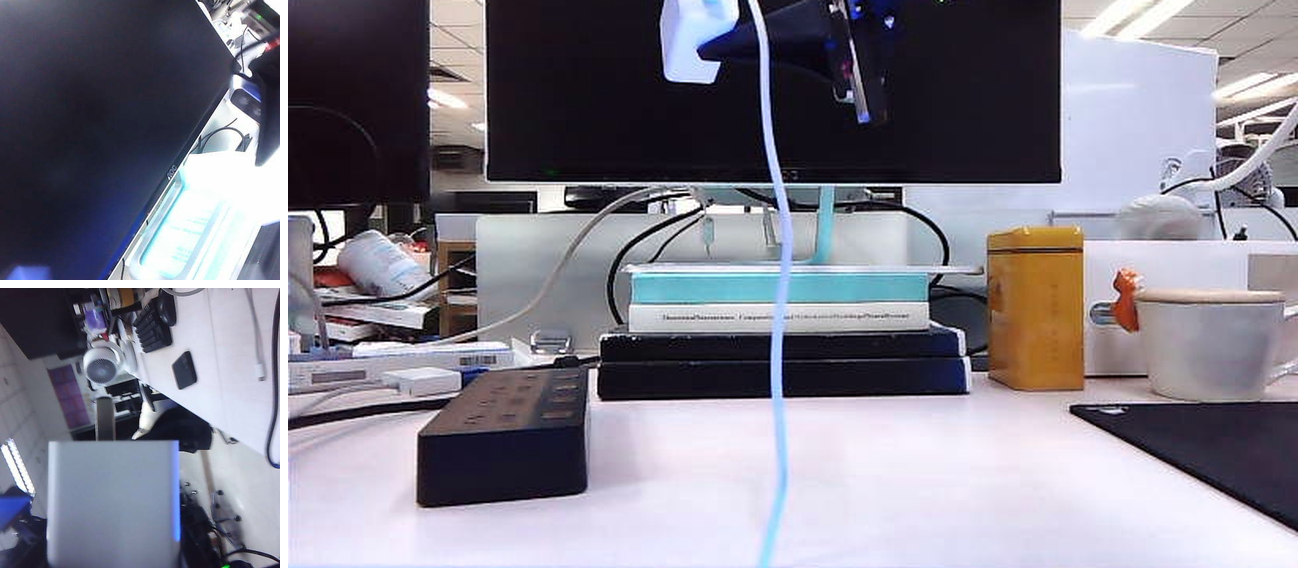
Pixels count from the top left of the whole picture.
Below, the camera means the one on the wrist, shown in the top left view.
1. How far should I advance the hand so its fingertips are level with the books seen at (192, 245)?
Around 255 millimetres forward.
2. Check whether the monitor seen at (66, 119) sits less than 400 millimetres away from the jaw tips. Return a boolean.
true
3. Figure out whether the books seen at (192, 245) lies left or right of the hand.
Hmm, right.
